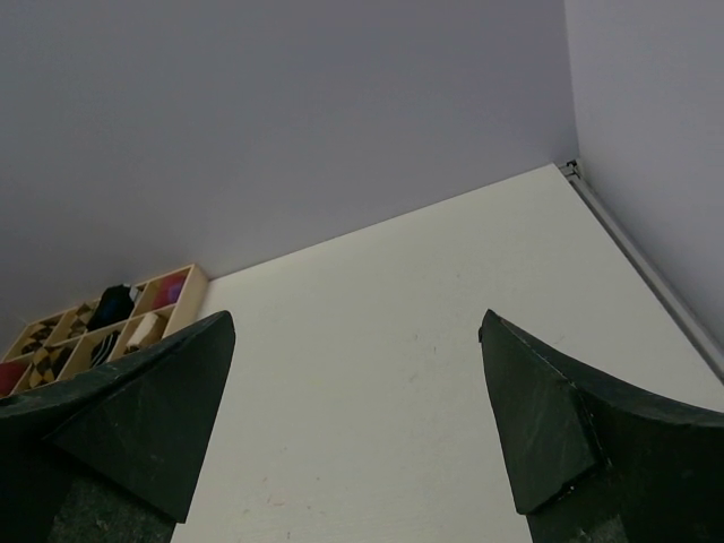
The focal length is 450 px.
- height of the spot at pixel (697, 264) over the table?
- 3.6 cm.
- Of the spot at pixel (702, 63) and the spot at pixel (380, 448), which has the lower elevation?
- The spot at pixel (380, 448).
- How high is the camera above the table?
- 46.3 cm.
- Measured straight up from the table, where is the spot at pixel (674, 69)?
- 23.4 cm.
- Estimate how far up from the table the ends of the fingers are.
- 35.9 cm.
